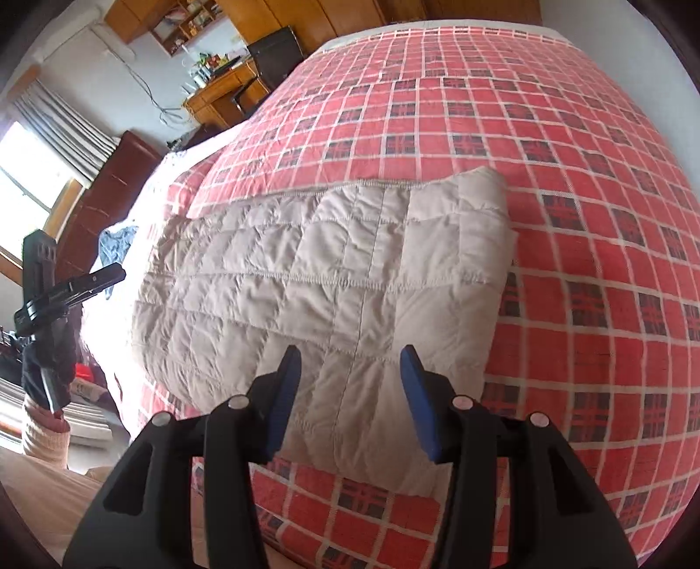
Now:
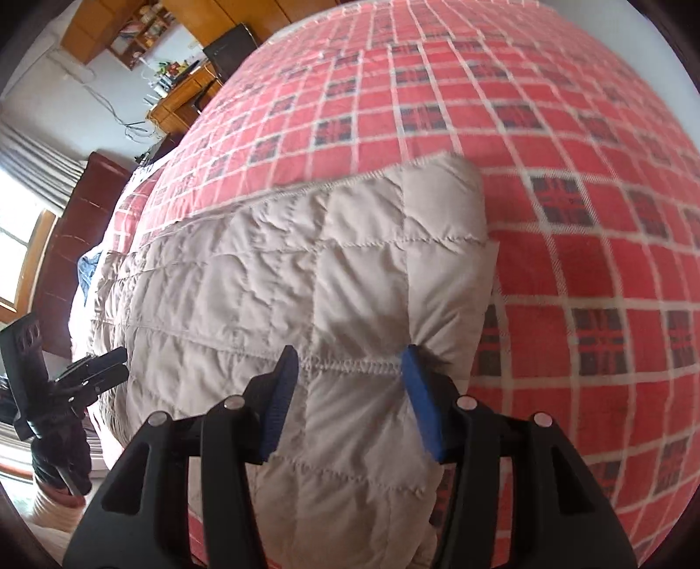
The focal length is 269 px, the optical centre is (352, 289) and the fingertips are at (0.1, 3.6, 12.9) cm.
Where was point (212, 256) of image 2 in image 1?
[310, 222]
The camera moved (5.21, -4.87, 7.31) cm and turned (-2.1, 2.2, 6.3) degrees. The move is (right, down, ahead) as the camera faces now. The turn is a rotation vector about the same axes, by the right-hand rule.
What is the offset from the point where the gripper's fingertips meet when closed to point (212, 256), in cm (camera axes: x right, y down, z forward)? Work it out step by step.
Match in image 1: (310, 222)
Lens distortion: too large to triangulate
Depth ~ 20.1 cm
Right of the camera ~ -11.6 cm
Down from the camera ~ -2.8 cm
From the fingertips = (right, down, depth) - fingertips = (-11.6, -2.8, 20.1) - (0.1, 3.6, 12.9) = (-11.7, -6.4, 7.2) cm
If I closed now, would that point be between the fingertips? no
